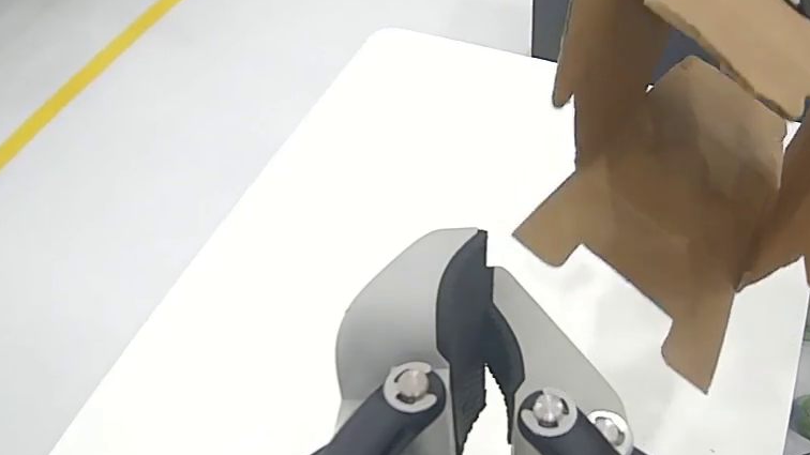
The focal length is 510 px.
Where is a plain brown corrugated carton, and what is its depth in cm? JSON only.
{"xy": [685, 190], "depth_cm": 20.4}
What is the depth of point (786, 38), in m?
0.145
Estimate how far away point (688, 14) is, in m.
0.129
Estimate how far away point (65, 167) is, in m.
1.536
